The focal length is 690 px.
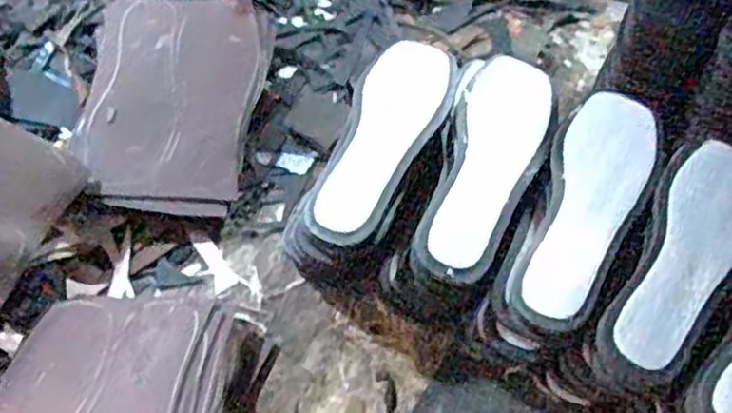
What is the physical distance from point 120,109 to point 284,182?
7.70 inches

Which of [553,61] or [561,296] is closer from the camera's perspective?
[561,296]

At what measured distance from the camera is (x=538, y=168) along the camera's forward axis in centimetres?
59.9

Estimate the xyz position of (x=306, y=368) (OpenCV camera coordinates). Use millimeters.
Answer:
(-54, 146, 625)

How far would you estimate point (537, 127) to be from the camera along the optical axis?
615 mm

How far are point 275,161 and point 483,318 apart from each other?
1.010ft

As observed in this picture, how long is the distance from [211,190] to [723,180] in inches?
19.41

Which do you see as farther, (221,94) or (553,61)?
(553,61)

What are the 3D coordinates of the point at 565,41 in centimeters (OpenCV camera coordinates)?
(25.4, -21.0, 88.2)

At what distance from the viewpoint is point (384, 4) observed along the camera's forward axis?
94.3cm

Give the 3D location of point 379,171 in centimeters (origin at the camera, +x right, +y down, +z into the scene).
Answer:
(1.2, -2.9, 58.2)

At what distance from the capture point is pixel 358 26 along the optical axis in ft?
2.984

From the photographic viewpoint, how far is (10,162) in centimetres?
68.0

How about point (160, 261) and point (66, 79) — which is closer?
point (160, 261)

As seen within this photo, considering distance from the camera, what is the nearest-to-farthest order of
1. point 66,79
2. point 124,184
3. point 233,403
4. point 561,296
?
point 561,296 < point 233,403 < point 124,184 < point 66,79

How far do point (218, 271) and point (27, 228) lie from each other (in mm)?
194

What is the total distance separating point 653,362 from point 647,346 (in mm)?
11

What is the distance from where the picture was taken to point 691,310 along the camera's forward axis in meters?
0.519

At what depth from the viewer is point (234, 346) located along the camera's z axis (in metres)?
0.621

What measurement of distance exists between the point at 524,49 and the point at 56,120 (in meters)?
0.568

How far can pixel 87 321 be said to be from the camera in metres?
0.611

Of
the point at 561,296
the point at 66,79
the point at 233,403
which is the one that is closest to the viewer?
the point at 561,296

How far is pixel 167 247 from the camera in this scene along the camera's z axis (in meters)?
0.731
